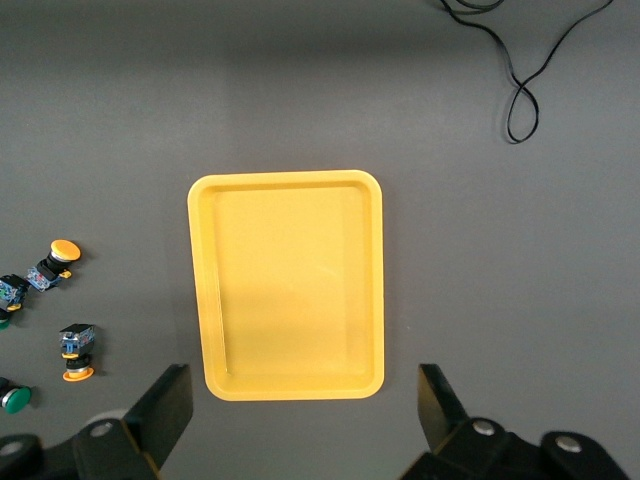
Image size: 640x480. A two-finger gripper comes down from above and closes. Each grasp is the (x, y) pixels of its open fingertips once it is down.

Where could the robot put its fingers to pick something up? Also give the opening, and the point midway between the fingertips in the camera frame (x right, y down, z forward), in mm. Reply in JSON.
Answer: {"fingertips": [[52, 292], [68, 237]], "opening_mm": 90, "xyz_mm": [-391, 36, 572]}

